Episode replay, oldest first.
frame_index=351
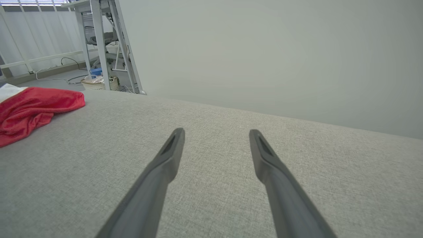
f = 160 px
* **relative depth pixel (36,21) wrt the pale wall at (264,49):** 1653 millimeters
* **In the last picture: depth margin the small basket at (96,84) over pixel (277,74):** 858 millimeters
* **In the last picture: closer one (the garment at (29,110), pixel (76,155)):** pixel (76,155)
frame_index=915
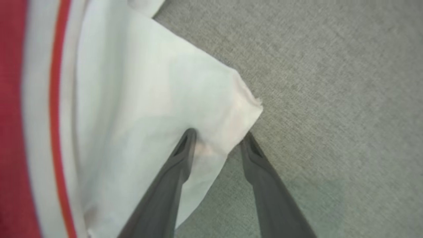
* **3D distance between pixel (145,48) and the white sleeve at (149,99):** 28 millimeters
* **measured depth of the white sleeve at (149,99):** 93 millimeters
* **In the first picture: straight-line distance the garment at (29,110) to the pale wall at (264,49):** 538 millimeters
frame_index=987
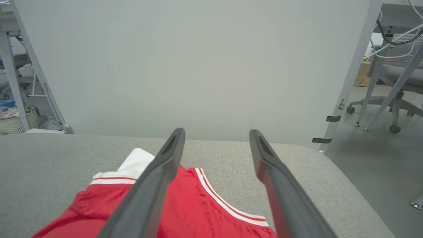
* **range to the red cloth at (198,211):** 263 millimeters
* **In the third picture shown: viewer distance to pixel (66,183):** 313 millimeters
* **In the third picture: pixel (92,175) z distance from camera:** 335 millimeters
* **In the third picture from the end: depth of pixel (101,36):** 1028 millimeters
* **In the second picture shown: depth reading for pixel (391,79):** 91 millimeters
